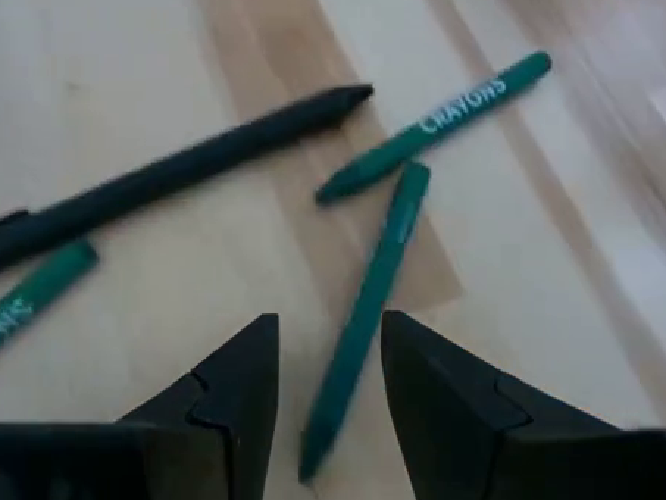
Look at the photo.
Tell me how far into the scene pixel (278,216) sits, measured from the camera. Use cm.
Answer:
13.5
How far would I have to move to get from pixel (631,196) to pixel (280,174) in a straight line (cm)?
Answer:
10.7
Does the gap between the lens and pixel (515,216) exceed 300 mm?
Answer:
No.
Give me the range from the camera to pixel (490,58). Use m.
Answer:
0.163
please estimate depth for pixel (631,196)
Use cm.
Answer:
15.2
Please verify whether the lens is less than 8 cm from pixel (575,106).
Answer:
No.
